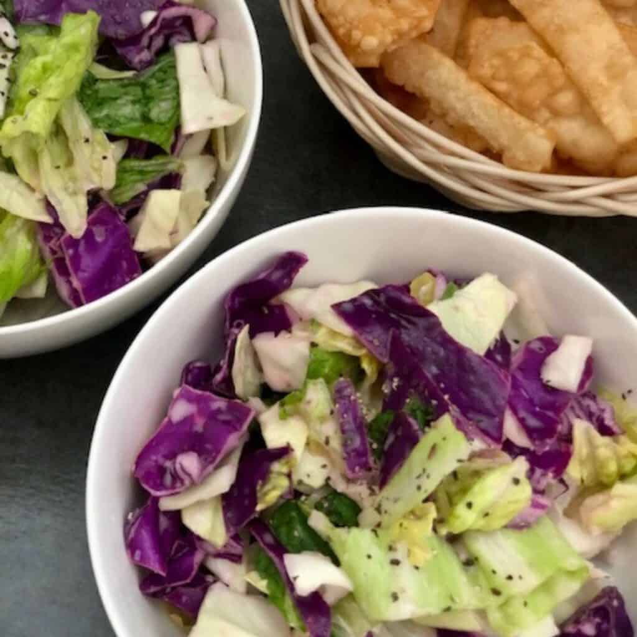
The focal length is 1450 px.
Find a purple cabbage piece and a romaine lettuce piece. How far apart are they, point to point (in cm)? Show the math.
Purple cabbage piece: pixel (431, 358), depth ≈ 39.9 cm
Romaine lettuce piece: pixel (404, 577), depth ≈ 38.5 cm
Offset across the image ≈ 5.9 cm
Depth offset = 39.9 - 38.5 = 1.4 cm
Distance = √(offset across the image² + depth offset²) = √(5.9² + 1.4²) = 6.1 cm
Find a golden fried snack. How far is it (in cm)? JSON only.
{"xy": [469, 104], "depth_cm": 43.5}
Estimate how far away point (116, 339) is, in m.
0.467
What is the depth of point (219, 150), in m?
0.454
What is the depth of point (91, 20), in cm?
43.8
